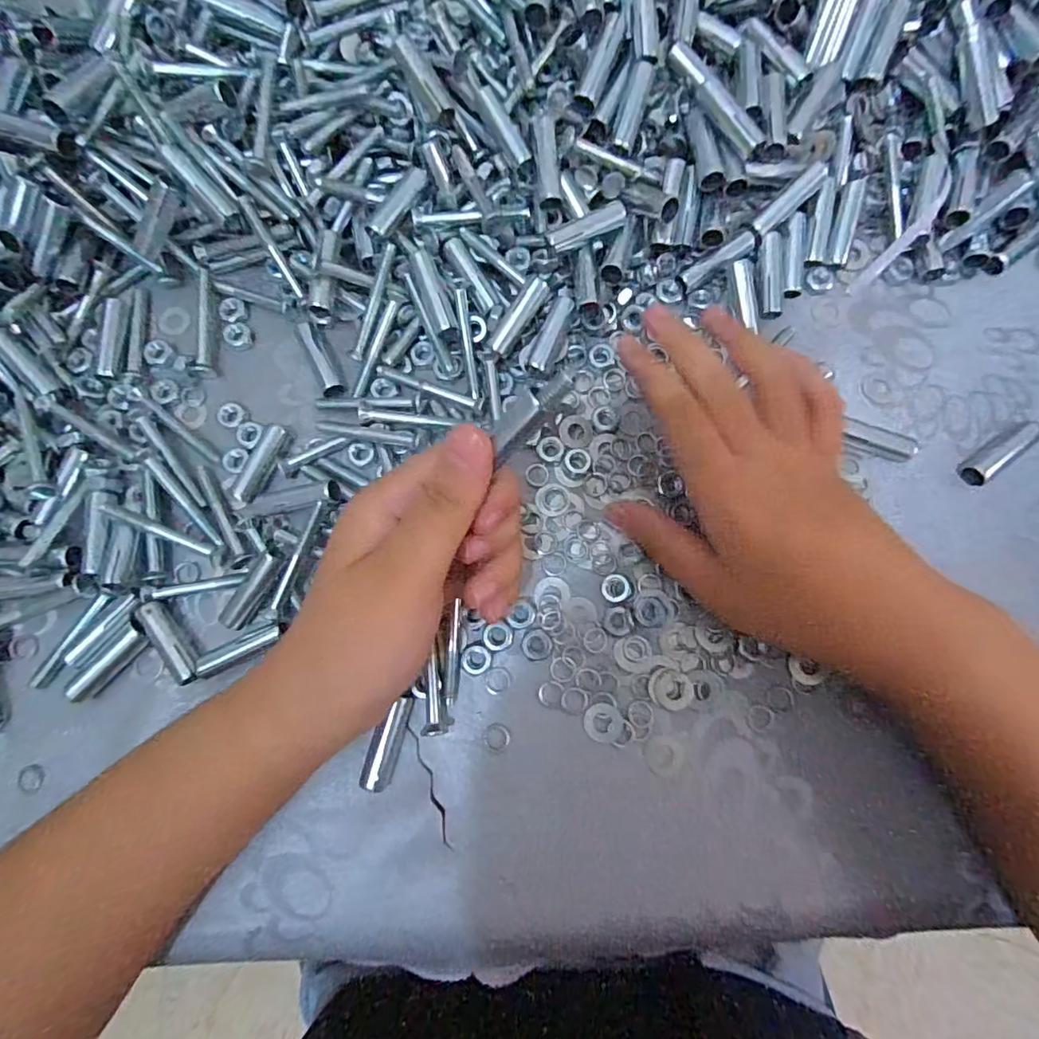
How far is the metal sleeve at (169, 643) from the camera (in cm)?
23.9
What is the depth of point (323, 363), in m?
0.27
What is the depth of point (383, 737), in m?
0.23
